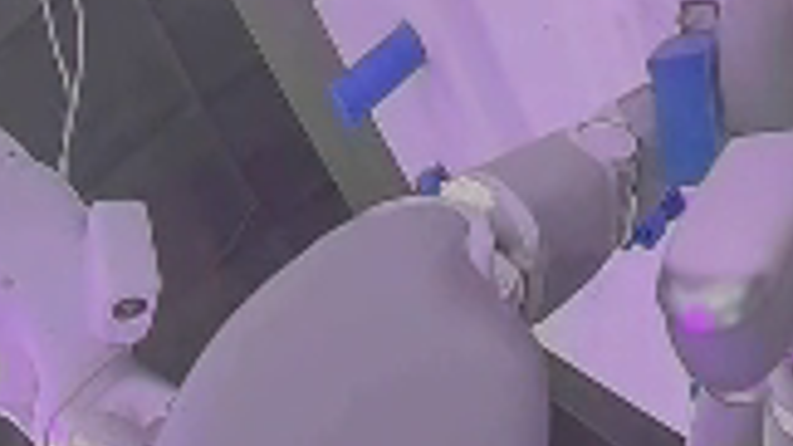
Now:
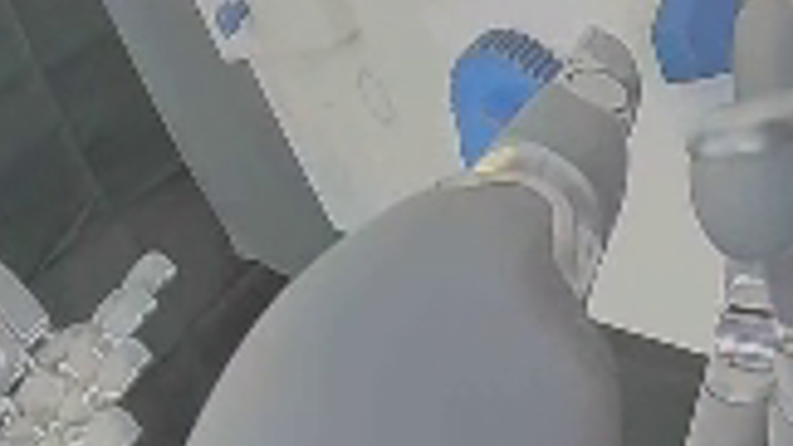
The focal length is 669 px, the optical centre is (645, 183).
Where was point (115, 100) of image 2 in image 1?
[269, 120]
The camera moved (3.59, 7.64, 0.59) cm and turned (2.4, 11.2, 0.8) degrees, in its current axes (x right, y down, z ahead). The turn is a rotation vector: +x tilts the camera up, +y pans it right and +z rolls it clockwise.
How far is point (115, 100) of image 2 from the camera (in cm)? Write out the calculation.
Same point in image 1: (269, 120)
Lens distortion: too large to triangulate
Depth by eye ≈ 92.9 cm
